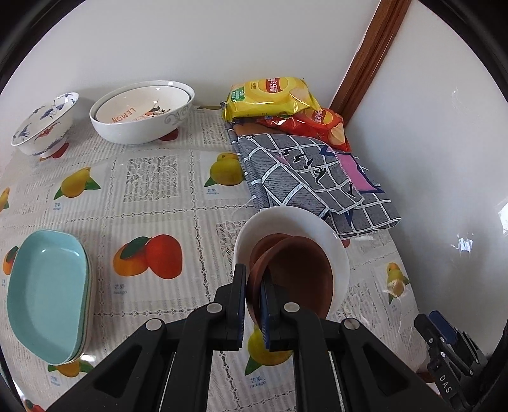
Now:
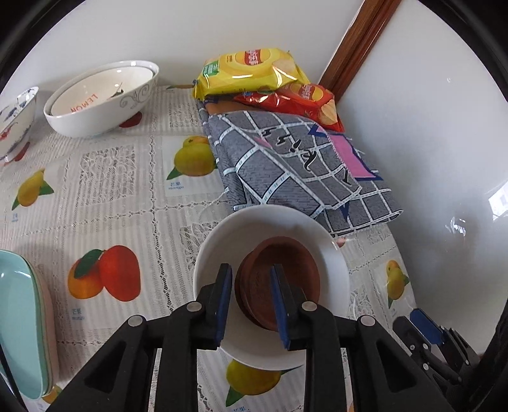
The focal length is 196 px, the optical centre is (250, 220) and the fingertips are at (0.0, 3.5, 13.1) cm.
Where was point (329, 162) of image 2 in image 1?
[336, 177]
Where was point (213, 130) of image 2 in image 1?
[242, 149]
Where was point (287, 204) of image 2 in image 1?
[301, 206]
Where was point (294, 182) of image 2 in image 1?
[306, 190]
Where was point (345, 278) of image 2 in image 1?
[348, 273]
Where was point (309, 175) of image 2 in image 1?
[319, 187]
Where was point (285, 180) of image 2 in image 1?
[300, 189]
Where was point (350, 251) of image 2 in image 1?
[353, 251]
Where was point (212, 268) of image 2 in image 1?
[242, 256]
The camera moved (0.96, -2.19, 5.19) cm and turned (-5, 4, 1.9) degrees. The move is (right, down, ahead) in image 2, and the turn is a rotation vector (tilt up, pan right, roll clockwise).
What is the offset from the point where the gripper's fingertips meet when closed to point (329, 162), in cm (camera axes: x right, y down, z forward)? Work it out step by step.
In image 1: (336, 177)
Lens distortion: small
Corrected for the turn = (336, 177) rotated by (5, -4, -1.9) degrees = (320, 158)
Shift in x = 320 - 329 = -9 px, too small to triangulate
Depth by eye ≈ 25.3 cm
Right of the camera ≈ 11.2 cm
Down from the camera ≈ -8.3 cm
From the fingertips = (right, down, depth) - fingertips = (11.2, -8.3, 25.3) - (0.0, 3.5, 13.1) = (11.2, -11.8, 12.2) cm
Between the fingers? no
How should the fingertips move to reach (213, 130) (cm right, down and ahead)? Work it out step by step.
In image 1: (242, 149)
Lens distortion: too large to triangulate
Depth by eye ≈ 20.7 cm
Right of the camera ≈ -4.4 cm
Down from the camera ≈ -10.5 cm
From the fingertips = (right, down, depth) - fingertips = (-4.4, -10.5, 20.7) - (0.0, 3.5, 13.1) = (-4.4, -14.0, 7.6) cm
Between the fingers? no
